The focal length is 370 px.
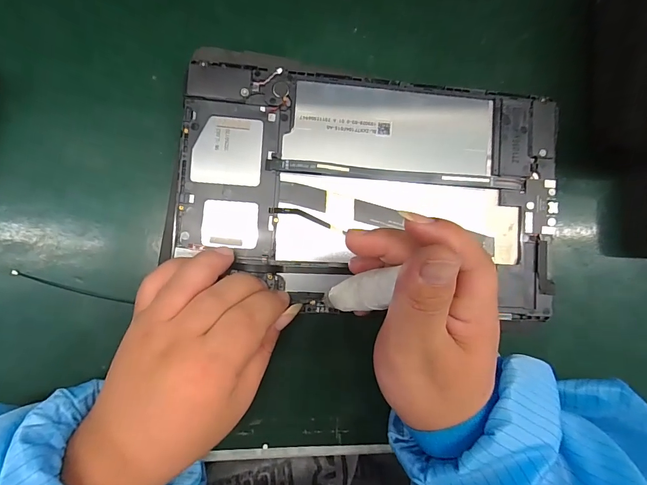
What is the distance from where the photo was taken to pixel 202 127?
223 millimetres

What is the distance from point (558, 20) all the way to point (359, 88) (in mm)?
168

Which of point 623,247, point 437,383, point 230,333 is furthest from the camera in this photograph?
point 623,247

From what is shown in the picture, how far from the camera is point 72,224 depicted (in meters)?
0.237

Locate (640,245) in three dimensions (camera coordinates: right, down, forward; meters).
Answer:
(0.229, 0.002, 0.265)

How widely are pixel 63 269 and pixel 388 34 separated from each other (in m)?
0.272

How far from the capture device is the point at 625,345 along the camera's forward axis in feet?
0.892

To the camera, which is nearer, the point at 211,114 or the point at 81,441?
the point at 81,441

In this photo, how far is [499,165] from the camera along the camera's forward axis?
0.789ft

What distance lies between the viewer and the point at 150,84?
0.803 ft

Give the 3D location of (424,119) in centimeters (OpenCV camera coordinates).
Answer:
(6.5, -8.0, 23.7)

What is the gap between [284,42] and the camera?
253 mm

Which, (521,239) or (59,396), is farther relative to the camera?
(521,239)

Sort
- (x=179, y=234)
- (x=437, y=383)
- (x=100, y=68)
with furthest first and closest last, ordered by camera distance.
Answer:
(x=100, y=68)
(x=179, y=234)
(x=437, y=383)

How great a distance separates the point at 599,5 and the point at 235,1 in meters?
0.257

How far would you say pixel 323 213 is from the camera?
22.8 centimetres

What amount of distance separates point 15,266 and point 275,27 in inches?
9.09

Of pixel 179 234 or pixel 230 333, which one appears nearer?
pixel 230 333

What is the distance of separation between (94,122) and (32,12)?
8.5 centimetres

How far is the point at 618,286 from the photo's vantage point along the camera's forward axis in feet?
0.917

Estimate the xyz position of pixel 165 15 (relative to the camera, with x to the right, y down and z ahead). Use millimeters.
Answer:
(-107, -155, 250)

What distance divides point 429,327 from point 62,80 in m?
0.265

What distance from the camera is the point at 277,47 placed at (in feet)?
0.827
